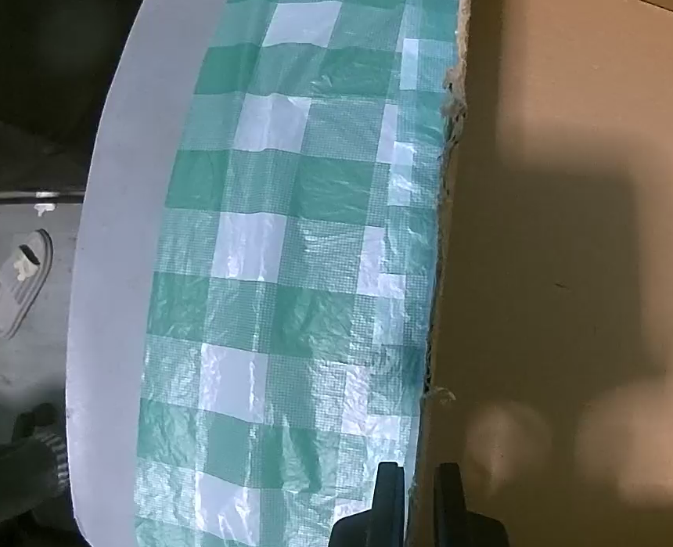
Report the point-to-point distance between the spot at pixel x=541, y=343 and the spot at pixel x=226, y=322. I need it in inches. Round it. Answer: 5 in.
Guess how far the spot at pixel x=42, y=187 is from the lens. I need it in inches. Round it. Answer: 33 in.
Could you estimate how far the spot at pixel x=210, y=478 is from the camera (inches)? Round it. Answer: 8 in.
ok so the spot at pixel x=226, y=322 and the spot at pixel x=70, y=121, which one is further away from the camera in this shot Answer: The spot at pixel x=70, y=121.
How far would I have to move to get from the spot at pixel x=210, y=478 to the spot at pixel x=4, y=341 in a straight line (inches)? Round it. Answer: 47 in.
